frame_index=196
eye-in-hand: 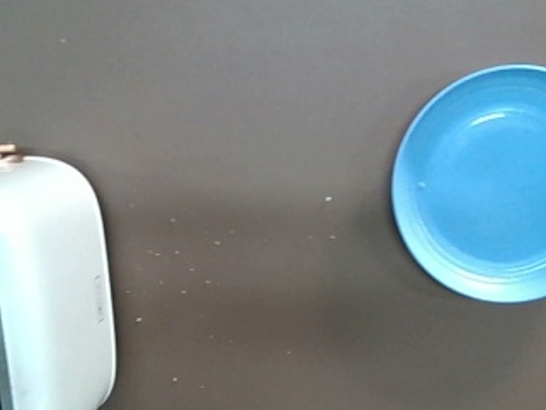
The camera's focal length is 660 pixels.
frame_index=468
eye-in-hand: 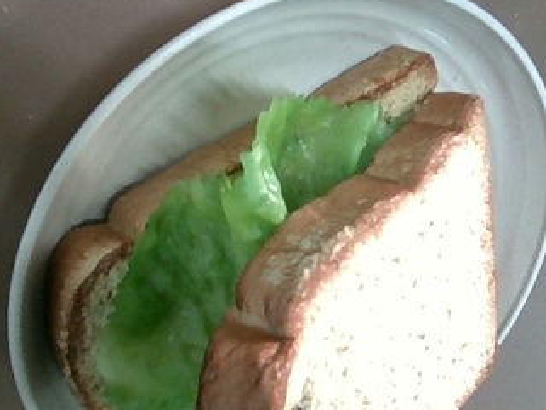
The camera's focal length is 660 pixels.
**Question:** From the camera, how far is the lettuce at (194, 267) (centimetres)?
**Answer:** roughly 18.1 cm

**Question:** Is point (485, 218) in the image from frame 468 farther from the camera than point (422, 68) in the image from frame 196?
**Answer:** no

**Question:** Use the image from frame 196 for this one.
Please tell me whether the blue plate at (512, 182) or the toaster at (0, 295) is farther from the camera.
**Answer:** the blue plate

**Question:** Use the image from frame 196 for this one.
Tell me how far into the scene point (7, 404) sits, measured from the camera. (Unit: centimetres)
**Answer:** roughly 43.5 cm

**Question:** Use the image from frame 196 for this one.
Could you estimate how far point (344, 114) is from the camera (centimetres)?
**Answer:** roughly 55.4 cm

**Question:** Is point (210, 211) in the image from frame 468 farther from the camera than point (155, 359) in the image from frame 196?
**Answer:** no

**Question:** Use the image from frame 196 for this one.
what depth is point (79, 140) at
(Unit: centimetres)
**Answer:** roughly 56.5 cm

